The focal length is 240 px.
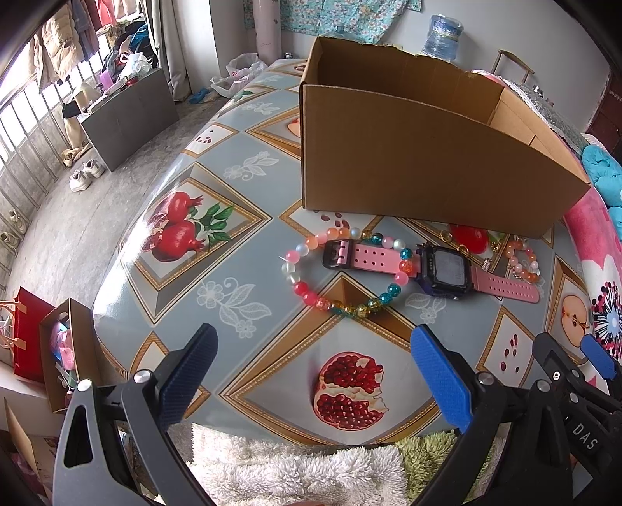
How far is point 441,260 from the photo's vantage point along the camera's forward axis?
16.8 cm

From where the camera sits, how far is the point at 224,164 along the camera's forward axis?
0.234m

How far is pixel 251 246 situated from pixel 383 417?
0.162m

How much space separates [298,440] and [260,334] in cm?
8.1

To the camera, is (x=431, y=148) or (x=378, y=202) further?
(x=378, y=202)

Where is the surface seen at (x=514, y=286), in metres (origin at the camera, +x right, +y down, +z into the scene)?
(0.200, 0.023, 0.172)

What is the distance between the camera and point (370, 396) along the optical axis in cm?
13.8

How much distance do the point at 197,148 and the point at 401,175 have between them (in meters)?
0.243

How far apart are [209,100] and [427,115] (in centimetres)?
167.7

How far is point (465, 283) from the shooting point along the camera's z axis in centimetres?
15.9

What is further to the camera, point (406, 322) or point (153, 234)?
point (153, 234)

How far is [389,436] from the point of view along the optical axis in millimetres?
126

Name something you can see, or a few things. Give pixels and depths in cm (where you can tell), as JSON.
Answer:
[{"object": "multicolour bead bracelet", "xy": [311, 296]}, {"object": "open cardboard box", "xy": [408, 167], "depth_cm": 15.0}, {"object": "table", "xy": [233, 249], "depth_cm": 18.7}, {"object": "pink floral blanket", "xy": [591, 249]}, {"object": "pink-strapped digital watch", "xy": [443, 271], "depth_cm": 16.4}, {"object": "thin gold chain", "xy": [463, 247]}]

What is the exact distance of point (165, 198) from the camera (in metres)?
0.214

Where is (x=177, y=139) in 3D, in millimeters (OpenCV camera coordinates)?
(-737, -671, 1037)

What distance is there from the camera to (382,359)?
14.8cm

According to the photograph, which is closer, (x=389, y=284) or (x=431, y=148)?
(x=431, y=148)

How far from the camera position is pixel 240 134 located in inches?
10.33
